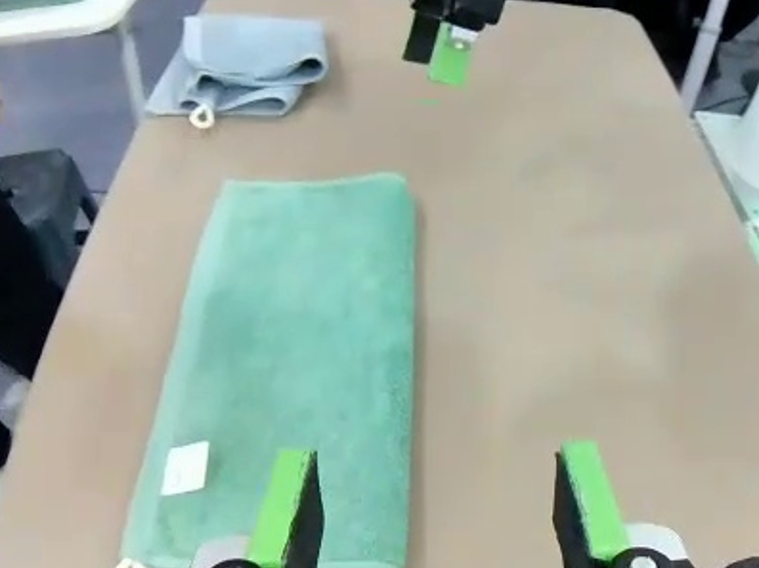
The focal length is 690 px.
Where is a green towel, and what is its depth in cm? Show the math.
Pixel: (293, 350)
Edge pixels: (168, 369), (412, 381)
Size in pixels = √((412 − 168)² + (381 − 369)²) = 244 px
True size ≈ 17.6 cm
Depth = focal length × true size ÷ size in pixels = 690 × 17.6 ÷ 244 = 49.8 cm
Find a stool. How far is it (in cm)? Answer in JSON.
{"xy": [43, 182], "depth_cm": 128.5}
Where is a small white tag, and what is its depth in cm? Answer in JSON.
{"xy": [186, 459], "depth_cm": 42.3}
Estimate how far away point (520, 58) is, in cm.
79.4
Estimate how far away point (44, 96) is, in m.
2.236
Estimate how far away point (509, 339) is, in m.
0.514
